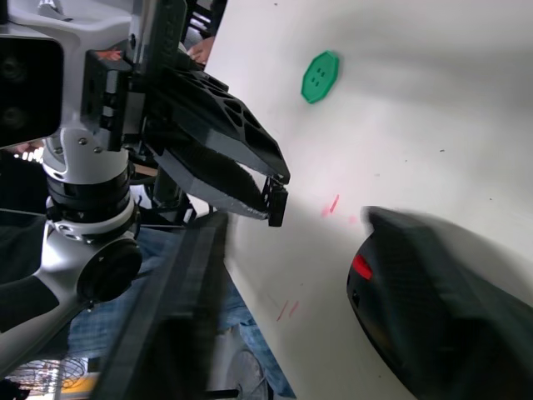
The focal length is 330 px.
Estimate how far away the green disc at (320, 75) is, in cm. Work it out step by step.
True span ≈ 4.6 cm
Edges: (306, 100), (335, 52)
Apparent span = √((335 − 306)² + (100 − 52)²) = 56 px
Depth = focal length × true span / apparent span = 330 × 4.6 / 56 = 27.1 cm
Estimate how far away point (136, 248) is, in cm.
30.2
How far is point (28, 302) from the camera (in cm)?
27.4
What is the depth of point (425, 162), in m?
0.187
